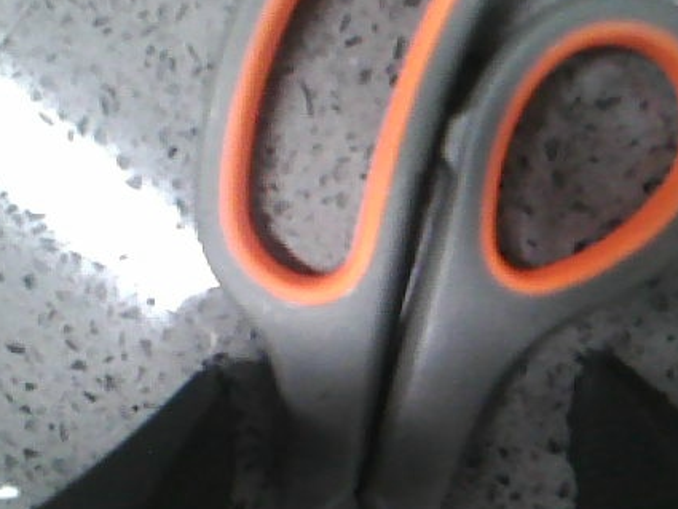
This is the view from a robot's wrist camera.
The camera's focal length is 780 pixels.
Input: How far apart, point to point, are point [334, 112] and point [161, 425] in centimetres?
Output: 5.4 centimeters
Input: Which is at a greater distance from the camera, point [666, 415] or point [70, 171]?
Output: point [70, 171]
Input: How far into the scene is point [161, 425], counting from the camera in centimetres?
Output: 9.8 centimeters
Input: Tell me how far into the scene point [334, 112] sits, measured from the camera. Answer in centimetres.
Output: 12.3 centimeters
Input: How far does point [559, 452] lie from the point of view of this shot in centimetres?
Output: 13.0 centimeters
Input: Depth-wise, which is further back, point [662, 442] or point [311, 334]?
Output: point [311, 334]
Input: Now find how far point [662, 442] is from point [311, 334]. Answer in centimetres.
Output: 5.2 centimeters
